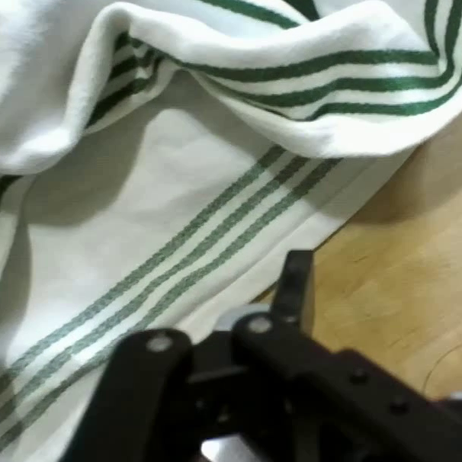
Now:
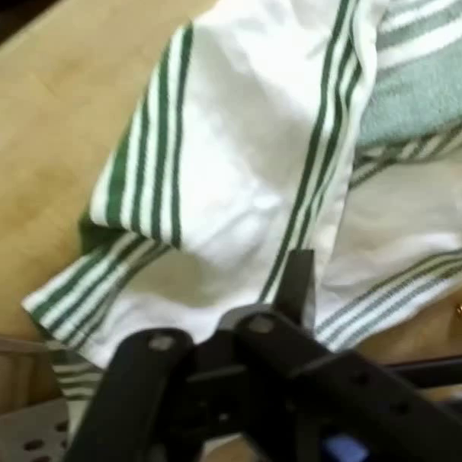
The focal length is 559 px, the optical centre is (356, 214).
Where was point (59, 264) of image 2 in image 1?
out of view
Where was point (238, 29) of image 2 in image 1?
out of view
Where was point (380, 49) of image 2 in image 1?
out of view
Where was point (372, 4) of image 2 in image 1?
out of view
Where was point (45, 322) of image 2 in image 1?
out of view
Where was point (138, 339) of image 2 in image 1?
on the gripper
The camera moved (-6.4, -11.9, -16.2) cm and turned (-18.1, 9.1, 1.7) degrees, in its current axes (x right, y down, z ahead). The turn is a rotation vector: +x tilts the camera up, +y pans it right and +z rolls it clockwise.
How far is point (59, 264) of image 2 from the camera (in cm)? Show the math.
Same point in image 1: out of view, so can't triangulate
Depth: about 39.5 cm
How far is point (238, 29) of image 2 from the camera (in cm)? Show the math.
Same point in image 1: out of view, so can't triangulate
Depth: about 34.0 cm
